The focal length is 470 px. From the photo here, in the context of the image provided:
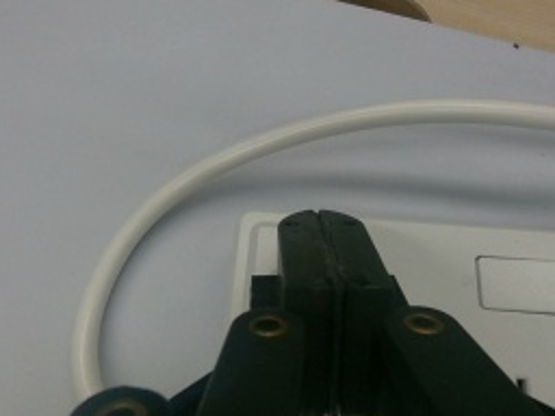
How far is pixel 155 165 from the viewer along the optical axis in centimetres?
16.1

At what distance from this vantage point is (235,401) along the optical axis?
0.06m

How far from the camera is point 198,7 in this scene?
0.631 feet

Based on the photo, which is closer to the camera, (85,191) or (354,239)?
(354,239)

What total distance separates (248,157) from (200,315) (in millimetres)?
50

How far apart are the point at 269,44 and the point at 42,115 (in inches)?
3.48

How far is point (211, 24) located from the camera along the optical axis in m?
0.19

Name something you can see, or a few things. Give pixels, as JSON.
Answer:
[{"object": "cable", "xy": [174, 196]}]

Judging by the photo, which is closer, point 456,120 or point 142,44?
point 456,120

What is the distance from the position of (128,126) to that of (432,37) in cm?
12.0

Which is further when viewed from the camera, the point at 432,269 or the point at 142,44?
the point at 142,44

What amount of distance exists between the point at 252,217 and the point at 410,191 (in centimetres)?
6.2

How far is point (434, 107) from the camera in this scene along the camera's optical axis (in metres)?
0.13

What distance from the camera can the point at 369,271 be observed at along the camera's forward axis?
0.08 metres

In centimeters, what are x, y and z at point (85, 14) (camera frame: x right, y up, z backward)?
(-7.7, 7.8, -19.1)

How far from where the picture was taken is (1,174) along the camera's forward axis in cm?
15.9

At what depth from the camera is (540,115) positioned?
0.13m

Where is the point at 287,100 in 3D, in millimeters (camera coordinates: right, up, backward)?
(4, 39, -172)
